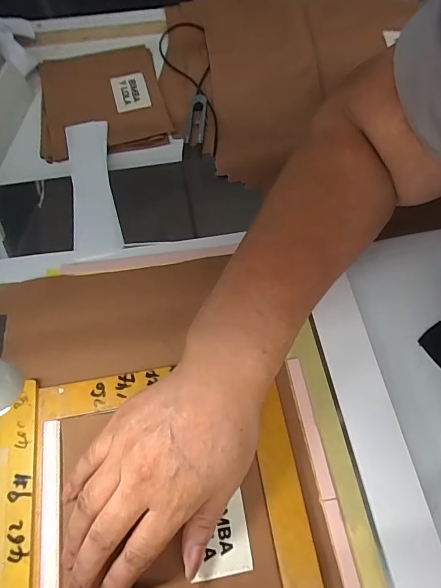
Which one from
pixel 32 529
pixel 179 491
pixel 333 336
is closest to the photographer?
pixel 179 491

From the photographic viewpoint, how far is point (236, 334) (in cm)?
23.8

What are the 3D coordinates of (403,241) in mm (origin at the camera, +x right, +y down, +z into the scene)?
(184, -53, 379)

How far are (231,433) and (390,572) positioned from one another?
14.6cm

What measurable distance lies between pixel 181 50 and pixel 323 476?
1.720 ft

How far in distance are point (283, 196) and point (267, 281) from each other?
0.210 feet

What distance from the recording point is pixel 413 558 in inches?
10.01

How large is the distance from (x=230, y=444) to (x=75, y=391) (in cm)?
13.1

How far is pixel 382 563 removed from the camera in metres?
0.251

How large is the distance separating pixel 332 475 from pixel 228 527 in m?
0.081

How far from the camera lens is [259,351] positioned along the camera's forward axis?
238 mm

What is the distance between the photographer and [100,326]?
0.315 metres

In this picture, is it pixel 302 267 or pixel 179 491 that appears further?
pixel 302 267

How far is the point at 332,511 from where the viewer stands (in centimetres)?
25.8

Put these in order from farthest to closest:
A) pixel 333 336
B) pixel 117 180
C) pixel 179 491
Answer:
pixel 117 180 → pixel 333 336 → pixel 179 491

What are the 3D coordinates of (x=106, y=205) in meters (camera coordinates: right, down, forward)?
(-0.111, -0.086, 0.368)

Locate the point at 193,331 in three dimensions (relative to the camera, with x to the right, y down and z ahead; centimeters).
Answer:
(-1.8, 2.5, 25.2)

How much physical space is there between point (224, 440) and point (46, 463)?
0.133 meters

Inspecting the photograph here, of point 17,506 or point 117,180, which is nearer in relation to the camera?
point 17,506

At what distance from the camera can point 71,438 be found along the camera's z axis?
10.76 inches

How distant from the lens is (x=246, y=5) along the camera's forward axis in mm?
542

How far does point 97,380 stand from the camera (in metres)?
0.291

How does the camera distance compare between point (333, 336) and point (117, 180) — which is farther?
point (117, 180)
